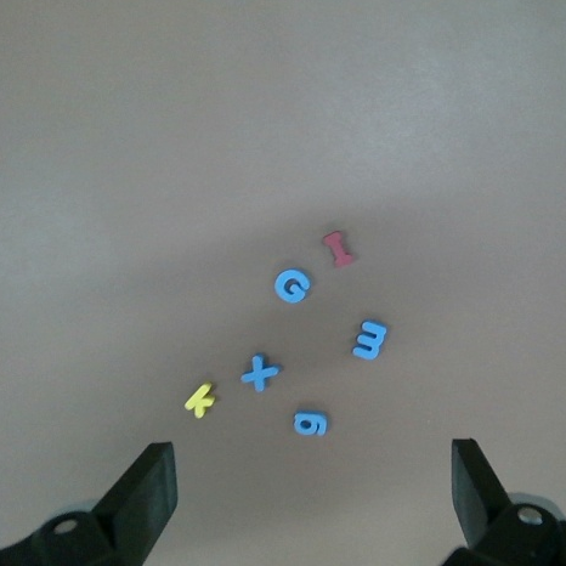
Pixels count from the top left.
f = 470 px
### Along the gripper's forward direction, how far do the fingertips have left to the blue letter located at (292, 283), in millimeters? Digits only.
297

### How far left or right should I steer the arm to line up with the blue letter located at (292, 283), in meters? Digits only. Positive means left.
+0.038

